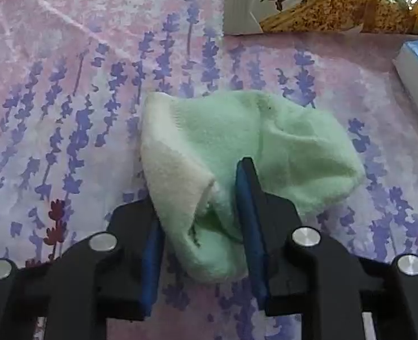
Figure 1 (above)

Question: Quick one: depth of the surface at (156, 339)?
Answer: 111 mm

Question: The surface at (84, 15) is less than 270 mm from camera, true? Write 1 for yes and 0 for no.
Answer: 1

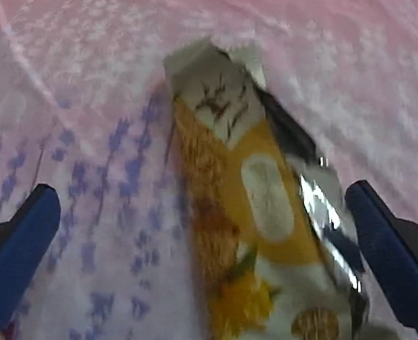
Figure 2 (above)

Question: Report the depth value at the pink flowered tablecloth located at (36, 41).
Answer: 175 mm

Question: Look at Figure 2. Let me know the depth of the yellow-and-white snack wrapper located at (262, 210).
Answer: 122 mm

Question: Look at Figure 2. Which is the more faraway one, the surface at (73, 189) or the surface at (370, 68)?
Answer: The surface at (370, 68)

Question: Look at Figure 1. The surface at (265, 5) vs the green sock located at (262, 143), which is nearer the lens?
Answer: The green sock located at (262, 143)

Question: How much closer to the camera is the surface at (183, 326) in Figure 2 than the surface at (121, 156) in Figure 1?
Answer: 26 mm

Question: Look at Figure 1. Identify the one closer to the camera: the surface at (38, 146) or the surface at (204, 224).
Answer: The surface at (204, 224)

